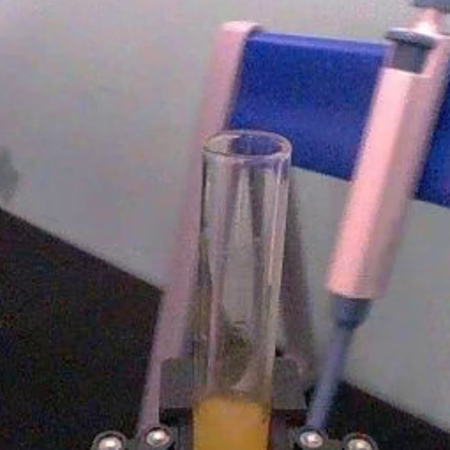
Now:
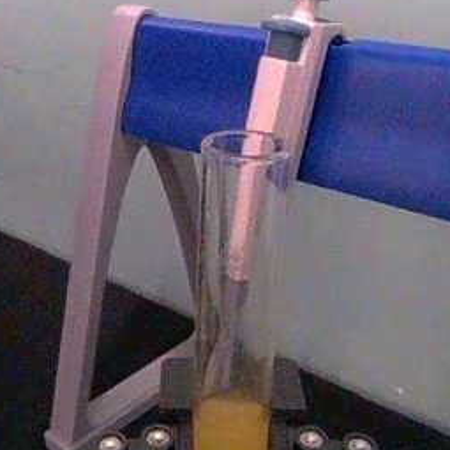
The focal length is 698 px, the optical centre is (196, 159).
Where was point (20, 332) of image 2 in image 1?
[107, 348]
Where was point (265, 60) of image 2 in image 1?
[388, 72]
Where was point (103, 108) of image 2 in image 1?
[209, 123]
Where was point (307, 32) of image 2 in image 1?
[433, 45]
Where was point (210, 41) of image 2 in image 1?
[324, 57]
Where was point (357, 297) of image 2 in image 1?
out of view
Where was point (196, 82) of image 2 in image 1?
[308, 97]
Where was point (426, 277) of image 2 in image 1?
out of view
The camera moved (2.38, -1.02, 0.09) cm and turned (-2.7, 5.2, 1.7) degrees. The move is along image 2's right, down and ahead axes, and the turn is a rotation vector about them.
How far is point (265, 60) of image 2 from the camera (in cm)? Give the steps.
Same point in image 1: (388, 72)
Lens distortion: small
Corrected for the turn = (388, 72) rotated by (2.7, -5.2, -1.7) degrees = (319, 36)
Parallax in x = 319 - 265 = 54 px
Pixels from centre = 319 - 196 = 123 px
Depth = (focal length * move right - pixels from centre * move ahead) / parallax = (698 * 2.38 - 123 * 0.09) / 54 = (1661.24 - 11.07) / 54 = 1650.17 / 54 = 30.6 cm
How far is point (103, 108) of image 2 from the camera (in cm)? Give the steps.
Same point in image 1: (209, 123)
Lens distortion: small
Corrected for the turn = (209, 123) rotated by (2.7, -5.2, -1.7) degrees = (144, 90)
Parallax in x = 144 - 103 = 41 px
Pixels from centre = 144 - 196 = -52 px
Depth = (focal length * move right - pixels from centre * move ahead) / parallax = (698 * 2.38 - (-52) * 0.09) / 41 = (1661.24 - (-4.68)) / 41 = 1665.92 / 41 = 40.6 cm
